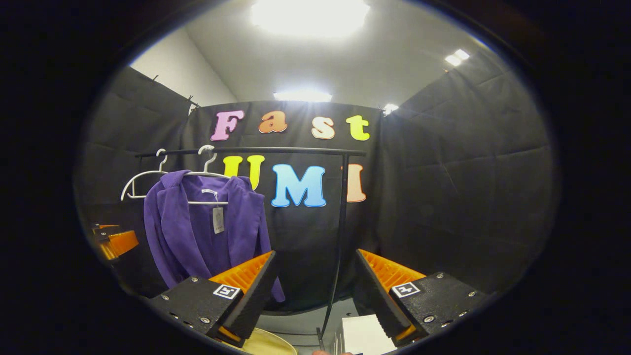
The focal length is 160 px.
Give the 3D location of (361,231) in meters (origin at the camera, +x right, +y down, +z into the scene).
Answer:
(0.321, 0.411, 1.043)

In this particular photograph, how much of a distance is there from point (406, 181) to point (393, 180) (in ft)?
0.469

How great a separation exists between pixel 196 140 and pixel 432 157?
1.751m

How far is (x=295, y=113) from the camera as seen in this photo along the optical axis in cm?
119.4

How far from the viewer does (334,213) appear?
102.7 cm

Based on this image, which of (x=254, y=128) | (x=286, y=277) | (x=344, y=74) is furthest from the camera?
(x=344, y=74)

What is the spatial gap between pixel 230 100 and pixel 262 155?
9.095 ft

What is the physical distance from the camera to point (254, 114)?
1159 mm

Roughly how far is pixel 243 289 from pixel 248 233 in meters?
0.411

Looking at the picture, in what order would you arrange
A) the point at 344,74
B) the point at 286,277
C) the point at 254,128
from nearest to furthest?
1. the point at 286,277
2. the point at 254,128
3. the point at 344,74

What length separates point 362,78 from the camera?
6.838 ft

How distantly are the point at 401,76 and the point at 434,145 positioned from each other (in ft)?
7.700

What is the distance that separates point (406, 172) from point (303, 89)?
104.35 inches

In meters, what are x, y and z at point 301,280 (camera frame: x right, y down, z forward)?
(-0.103, 0.800, 0.909)

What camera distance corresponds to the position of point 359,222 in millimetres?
1049

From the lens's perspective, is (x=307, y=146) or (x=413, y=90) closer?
(x=307, y=146)

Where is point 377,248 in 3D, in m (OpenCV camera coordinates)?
(0.451, 0.564, 1.014)

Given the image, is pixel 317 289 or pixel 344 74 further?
pixel 344 74

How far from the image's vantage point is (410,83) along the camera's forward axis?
194.4 centimetres

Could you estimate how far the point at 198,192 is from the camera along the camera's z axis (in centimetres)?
37.7

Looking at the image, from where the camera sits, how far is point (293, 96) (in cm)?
274.9

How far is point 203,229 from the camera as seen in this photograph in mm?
368

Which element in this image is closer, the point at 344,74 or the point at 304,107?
the point at 304,107
